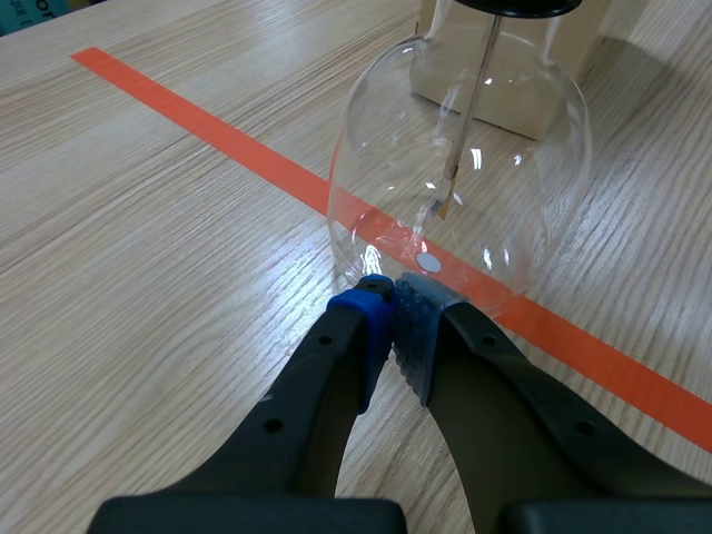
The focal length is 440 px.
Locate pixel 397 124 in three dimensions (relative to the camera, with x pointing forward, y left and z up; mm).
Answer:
(267, -23, 93)

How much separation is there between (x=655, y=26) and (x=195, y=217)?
400 mm

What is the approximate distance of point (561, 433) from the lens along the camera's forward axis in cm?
7.6

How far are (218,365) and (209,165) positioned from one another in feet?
0.40

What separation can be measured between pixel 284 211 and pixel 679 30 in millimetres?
371

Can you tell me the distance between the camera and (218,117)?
26.6cm

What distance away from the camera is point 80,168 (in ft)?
0.78

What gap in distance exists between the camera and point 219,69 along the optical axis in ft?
0.98

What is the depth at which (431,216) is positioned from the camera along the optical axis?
22.1cm

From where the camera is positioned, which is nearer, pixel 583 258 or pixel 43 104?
pixel 583 258

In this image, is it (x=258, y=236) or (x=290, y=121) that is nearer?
(x=258, y=236)

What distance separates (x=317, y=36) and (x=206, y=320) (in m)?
0.25

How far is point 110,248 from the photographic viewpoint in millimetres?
205

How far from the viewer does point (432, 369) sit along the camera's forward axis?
125 millimetres

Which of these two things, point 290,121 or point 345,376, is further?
point 290,121

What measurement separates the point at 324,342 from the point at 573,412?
56 mm

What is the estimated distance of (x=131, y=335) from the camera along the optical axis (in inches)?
7.03

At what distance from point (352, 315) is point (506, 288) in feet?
0.34

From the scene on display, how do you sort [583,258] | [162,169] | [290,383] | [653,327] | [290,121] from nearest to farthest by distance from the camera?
[290,383]
[653,327]
[583,258]
[162,169]
[290,121]

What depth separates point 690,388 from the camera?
0.564 ft

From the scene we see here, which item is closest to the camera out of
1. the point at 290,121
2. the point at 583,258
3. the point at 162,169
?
the point at 583,258

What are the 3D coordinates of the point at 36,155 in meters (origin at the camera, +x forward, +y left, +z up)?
(0.242, 0.181, 0.068)

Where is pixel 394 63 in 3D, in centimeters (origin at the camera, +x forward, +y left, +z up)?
(30.3, -2.4, 14.8)
